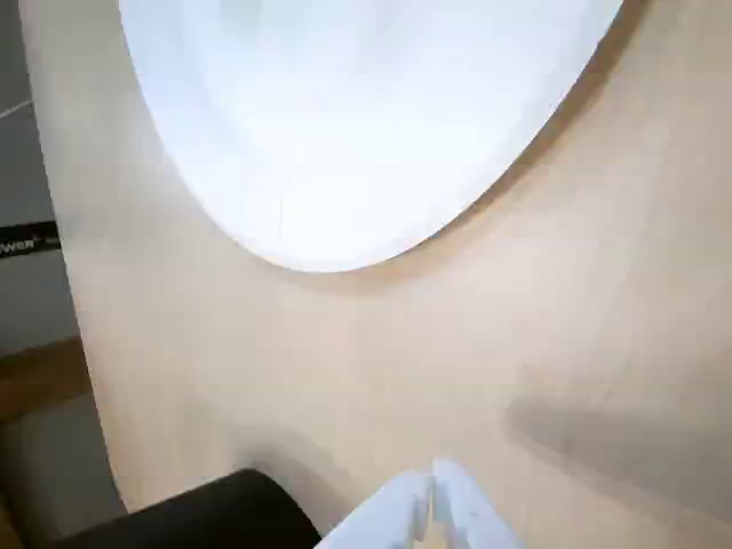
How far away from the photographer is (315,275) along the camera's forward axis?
0.489 ft

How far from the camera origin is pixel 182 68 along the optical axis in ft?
0.512

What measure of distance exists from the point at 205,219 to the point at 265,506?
13.9 centimetres

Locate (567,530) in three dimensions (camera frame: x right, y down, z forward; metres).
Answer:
(0.066, 0.065, 0.113)

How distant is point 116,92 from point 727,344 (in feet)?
0.888

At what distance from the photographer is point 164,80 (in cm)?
16.4

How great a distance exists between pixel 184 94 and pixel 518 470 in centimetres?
18.0

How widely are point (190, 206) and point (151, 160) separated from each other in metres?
0.040

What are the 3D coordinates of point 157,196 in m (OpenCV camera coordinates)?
(-0.093, -0.055, 0.210)

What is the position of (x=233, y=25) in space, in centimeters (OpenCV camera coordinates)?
(-3.4, -9.3, 13.5)

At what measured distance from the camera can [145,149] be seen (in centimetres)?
20.7

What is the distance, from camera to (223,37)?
139mm

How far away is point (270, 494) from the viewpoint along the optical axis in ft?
0.651

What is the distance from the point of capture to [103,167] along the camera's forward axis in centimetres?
24.8

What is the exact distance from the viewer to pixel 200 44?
5.78 inches

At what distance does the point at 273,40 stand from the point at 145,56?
74 mm

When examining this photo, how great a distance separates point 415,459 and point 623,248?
0.308 feet

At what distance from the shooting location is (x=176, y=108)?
16.4cm
